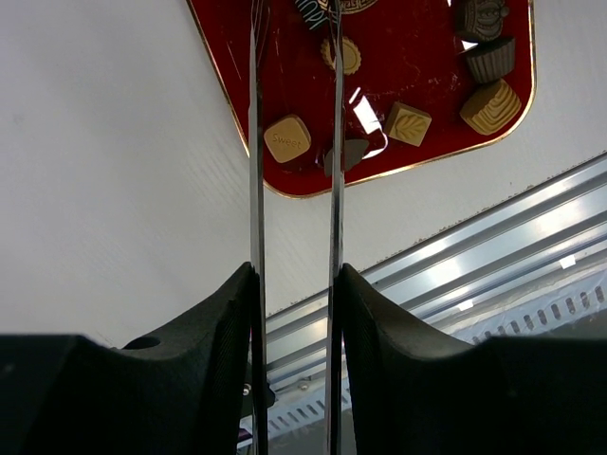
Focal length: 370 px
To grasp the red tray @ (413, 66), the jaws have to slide right.
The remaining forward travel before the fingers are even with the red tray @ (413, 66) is 13 cm.
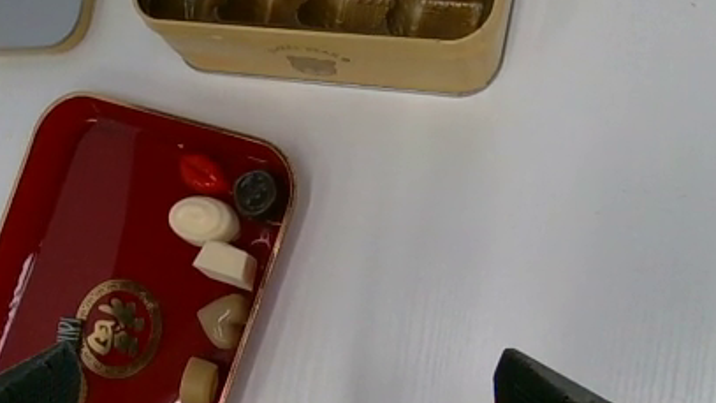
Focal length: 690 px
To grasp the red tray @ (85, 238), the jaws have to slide left.
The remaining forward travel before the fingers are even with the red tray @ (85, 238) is 19 cm.
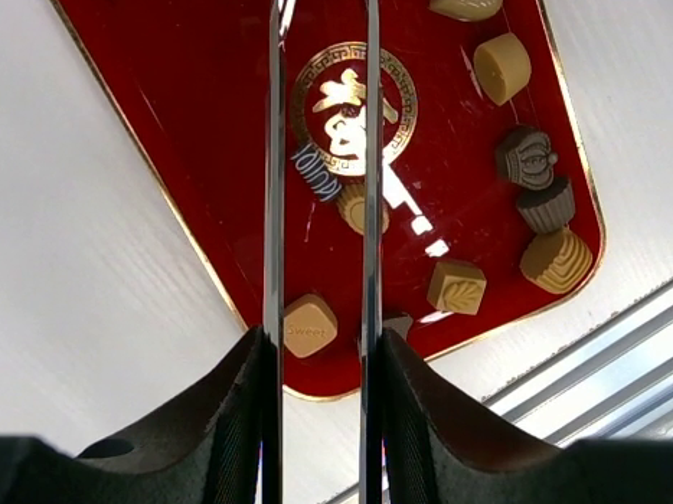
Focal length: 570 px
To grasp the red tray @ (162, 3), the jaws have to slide left.
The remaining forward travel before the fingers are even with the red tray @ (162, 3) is 15 cm.
